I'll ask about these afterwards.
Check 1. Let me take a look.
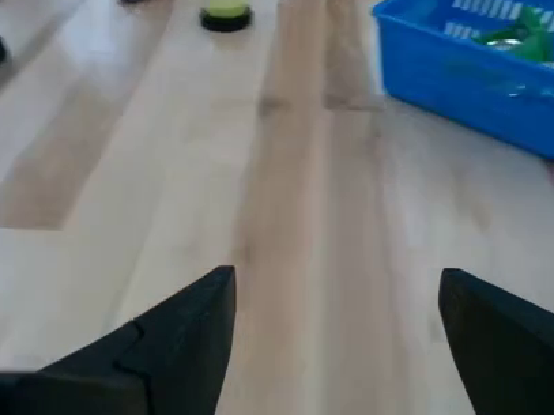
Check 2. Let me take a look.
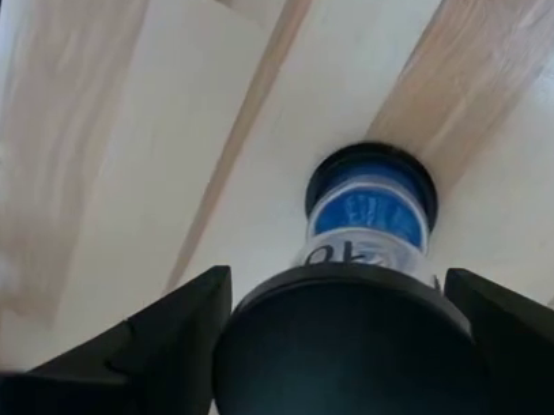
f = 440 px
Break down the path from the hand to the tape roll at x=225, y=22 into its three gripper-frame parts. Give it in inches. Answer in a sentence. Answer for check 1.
The arm brings its fingertips to the tape roll at x=225, y=22 by translating the gripper 2.8 inches to the left, 2.9 inches up and 11.9 inches forward.

